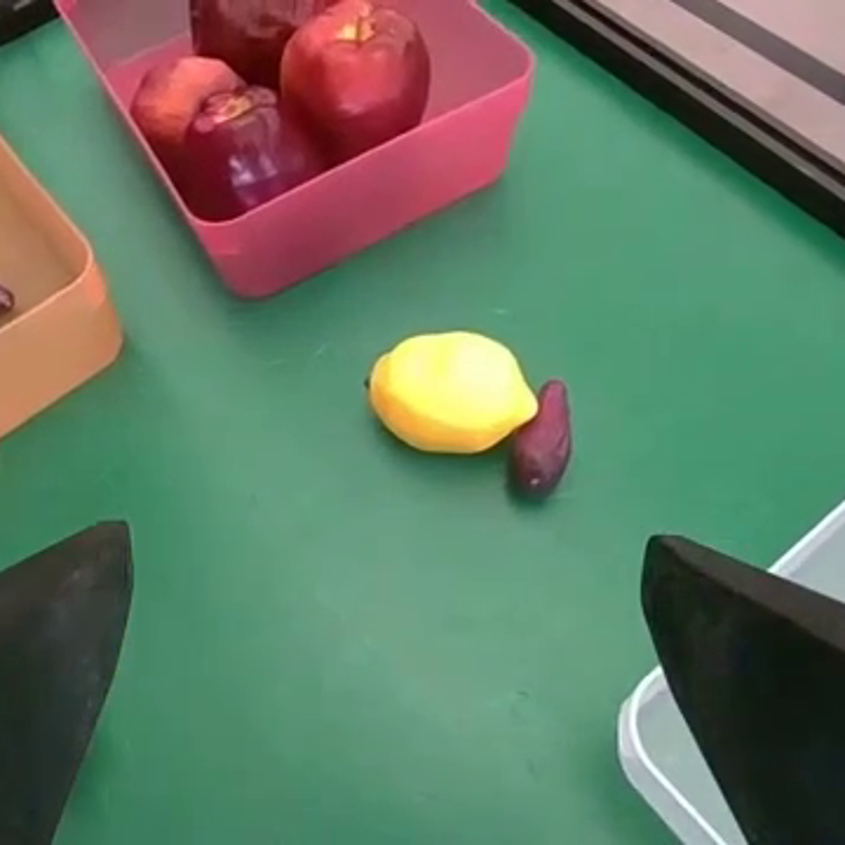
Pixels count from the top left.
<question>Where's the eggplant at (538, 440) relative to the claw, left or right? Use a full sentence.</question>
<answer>Compared with the jaws, the eggplant at (538, 440) is off to the right.</answer>
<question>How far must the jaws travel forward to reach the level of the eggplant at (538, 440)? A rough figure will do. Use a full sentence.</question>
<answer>The along-axis distance from the fingertips to the eggplant at (538, 440) works out to 20 cm.</answer>
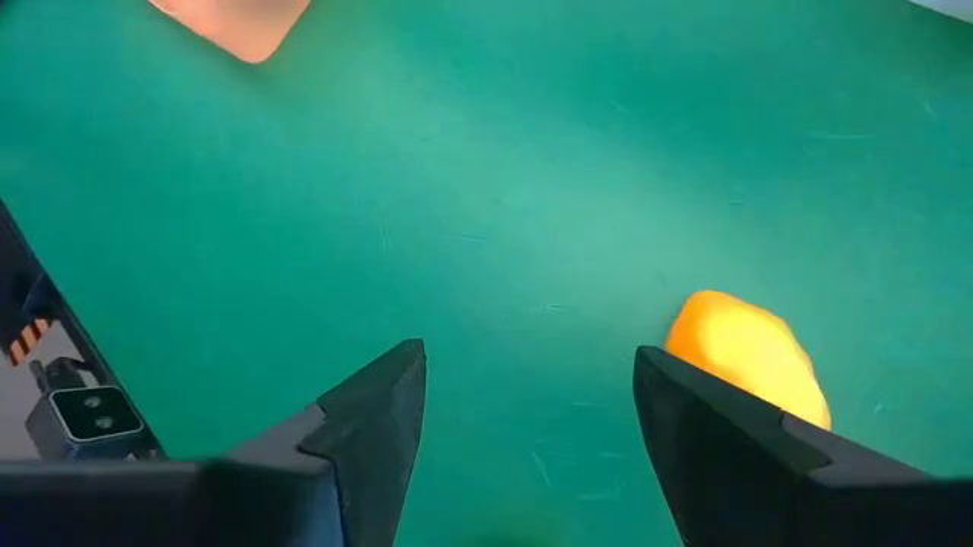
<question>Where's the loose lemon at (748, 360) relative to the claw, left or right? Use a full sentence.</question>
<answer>Compared with the jaws, the loose lemon at (748, 360) is off to the right.</answer>
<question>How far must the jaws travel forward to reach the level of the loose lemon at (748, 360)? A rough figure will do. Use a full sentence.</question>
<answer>The along-axis distance from the fingertips to the loose lemon at (748, 360) works out to 7 cm.</answer>
